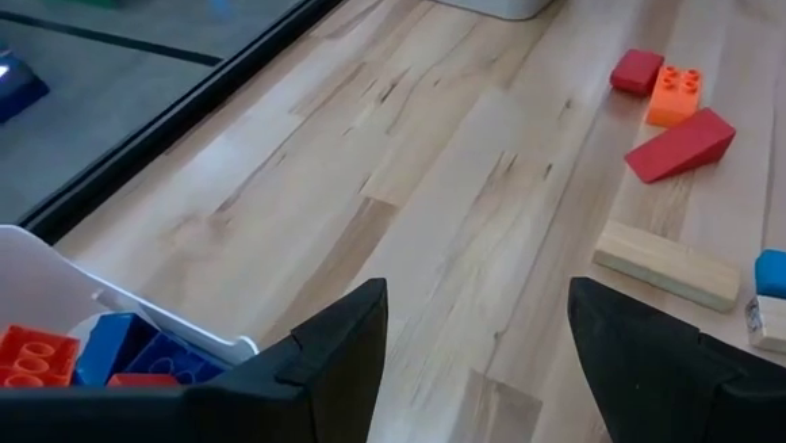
### Along the gripper's pointing direction, would the scattered blocks located at (447,152) lie beyond a 4.1 inches advance?
Yep

